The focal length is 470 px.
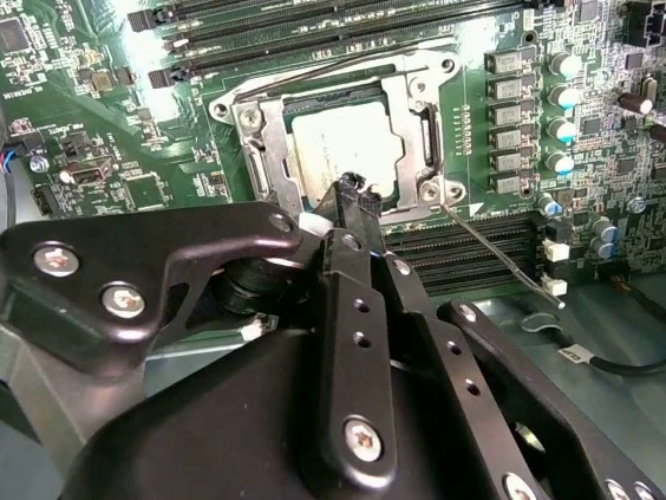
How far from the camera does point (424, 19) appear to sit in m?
0.17

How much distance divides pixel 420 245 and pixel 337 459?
0.560 feet

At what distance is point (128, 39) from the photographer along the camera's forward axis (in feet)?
0.58

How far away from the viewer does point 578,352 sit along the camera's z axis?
0.21 metres

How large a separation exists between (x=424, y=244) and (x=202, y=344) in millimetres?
125

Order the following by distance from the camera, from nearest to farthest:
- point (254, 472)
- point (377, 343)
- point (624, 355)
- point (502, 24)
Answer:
1. point (254, 472)
2. point (377, 343)
3. point (502, 24)
4. point (624, 355)

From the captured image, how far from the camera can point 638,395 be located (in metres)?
0.19

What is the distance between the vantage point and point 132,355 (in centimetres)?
6.9

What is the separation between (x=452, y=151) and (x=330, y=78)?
6.2 centimetres

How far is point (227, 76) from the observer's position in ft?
0.60

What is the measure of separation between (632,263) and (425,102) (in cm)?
13.6

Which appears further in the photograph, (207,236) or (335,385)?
(207,236)

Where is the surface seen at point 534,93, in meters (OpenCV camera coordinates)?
(0.082, -0.064, 0.191)

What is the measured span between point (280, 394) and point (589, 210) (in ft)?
0.65

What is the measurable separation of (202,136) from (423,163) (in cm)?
9.5

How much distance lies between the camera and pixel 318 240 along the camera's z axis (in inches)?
5.11

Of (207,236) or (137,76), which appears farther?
(137,76)

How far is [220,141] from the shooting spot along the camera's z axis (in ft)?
0.65

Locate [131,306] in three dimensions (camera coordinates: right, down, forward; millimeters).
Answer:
(-31, 9, 71)

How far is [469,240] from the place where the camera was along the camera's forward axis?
225 millimetres

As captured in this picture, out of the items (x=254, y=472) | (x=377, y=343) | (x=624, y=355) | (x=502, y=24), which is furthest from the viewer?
(x=624, y=355)

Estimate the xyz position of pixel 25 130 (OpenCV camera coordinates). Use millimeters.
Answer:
(-134, -52, 195)

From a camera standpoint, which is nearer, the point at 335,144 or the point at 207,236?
the point at 207,236
